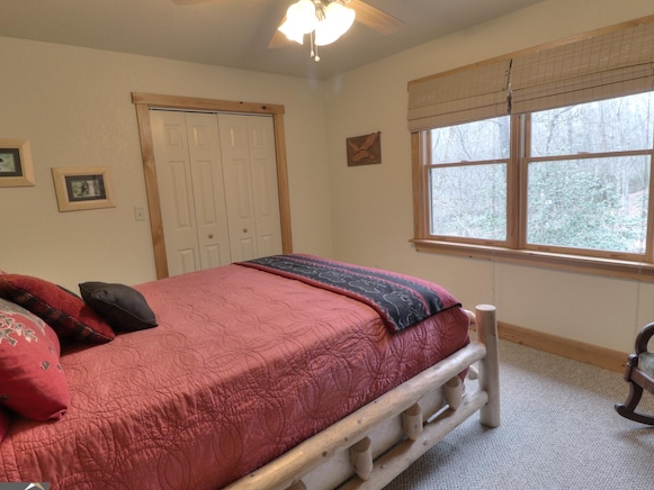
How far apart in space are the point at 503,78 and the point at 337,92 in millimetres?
1819

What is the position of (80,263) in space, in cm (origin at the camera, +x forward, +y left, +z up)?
(295, 191, -14)

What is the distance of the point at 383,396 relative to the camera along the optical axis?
4.98ft

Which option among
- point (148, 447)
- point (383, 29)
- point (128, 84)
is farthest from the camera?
point (128, 84)

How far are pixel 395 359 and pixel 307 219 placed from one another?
2.81m

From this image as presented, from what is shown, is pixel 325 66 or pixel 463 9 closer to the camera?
pixel 463 9

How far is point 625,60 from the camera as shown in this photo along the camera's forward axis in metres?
2.17

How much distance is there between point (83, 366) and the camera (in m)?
1.24

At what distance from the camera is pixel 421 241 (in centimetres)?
350

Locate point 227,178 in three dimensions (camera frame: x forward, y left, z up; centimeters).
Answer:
(364, 95, 64)

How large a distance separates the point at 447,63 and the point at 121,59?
8.54 feet

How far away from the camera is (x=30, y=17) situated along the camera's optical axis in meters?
2.31

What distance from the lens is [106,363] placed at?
125 cm

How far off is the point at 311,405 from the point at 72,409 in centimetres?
70

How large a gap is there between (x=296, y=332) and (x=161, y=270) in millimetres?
2291

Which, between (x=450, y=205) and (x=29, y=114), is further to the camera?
(x=450, y=205)

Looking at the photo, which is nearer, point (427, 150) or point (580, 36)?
point (580, 36)

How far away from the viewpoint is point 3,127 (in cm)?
258

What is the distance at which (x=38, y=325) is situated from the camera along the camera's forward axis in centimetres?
122

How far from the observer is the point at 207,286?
216 centimetres

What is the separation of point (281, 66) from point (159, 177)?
154cm

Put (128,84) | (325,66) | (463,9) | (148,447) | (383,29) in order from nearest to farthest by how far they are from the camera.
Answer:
(148,447), (383,29), (463,9), (128,84), (325,66)

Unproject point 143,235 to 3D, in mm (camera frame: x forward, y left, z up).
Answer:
(3215, 1550, 82)
